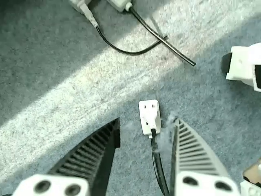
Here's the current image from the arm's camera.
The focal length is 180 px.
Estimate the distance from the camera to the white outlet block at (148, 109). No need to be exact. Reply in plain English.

0.28 m, roughly.

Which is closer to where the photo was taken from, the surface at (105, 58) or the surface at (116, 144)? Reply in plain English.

Pretty sure it's the surface at (116, 144).

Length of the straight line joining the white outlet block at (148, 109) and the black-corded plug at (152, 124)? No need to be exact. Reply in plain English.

Somewhere around 0.02 m.

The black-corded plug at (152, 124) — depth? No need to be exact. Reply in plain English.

I'd estimate 0.27 m.

